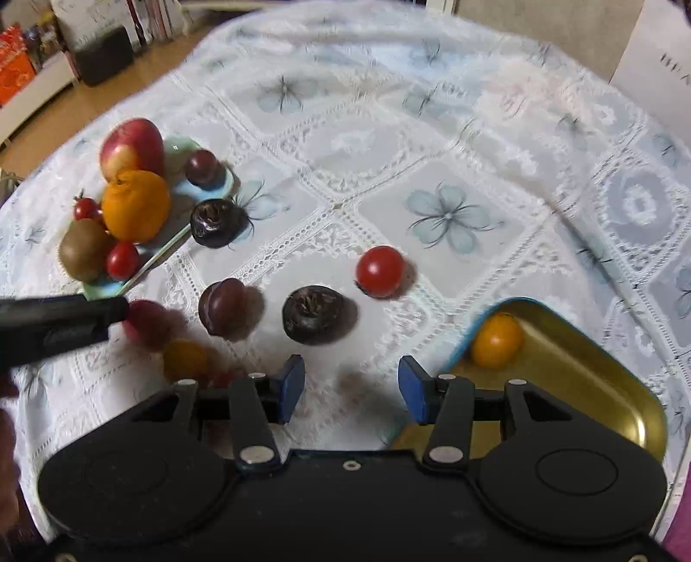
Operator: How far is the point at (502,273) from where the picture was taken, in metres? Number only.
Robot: 0.243
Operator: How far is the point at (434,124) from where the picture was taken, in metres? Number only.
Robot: 0.317
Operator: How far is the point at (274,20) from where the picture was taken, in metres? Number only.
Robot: 0.473
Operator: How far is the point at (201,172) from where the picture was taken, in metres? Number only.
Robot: 0.274
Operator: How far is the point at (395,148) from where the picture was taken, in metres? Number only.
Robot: 0.305
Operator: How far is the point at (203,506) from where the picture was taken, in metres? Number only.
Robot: 0.039
